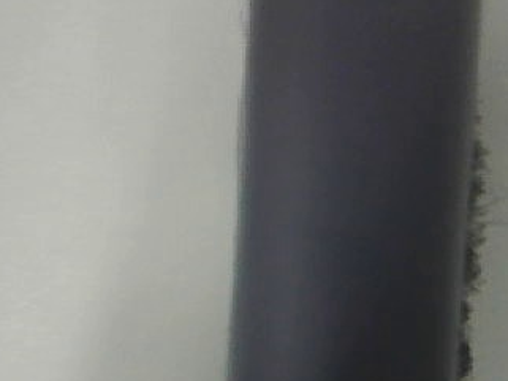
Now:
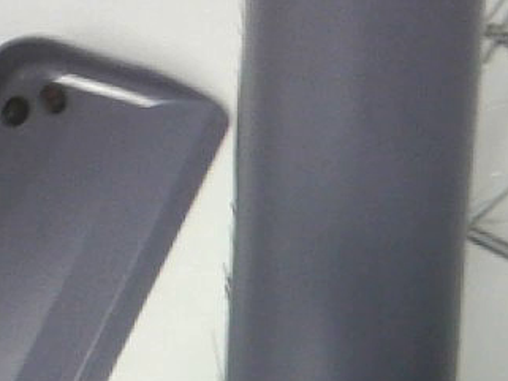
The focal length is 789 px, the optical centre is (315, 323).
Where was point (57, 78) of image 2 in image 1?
out of view
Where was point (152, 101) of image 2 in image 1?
out of view
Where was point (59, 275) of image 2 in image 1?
out of view
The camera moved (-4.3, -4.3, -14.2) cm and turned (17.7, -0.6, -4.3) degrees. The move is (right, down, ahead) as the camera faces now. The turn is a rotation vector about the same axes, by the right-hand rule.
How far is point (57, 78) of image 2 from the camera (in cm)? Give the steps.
Match in image 1: out of view, so can't triangulate
Depth by eye ~ 33.0 cm
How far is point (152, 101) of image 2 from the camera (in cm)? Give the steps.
Match in image 1: out of view, so can't triangulate
Depth by eye ~ 33.3 cm
